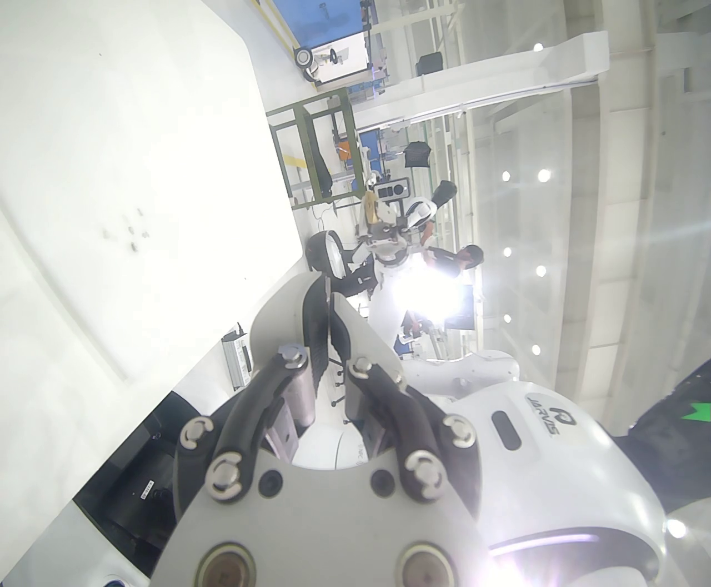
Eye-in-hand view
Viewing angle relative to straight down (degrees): 82
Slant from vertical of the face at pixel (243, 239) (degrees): 90
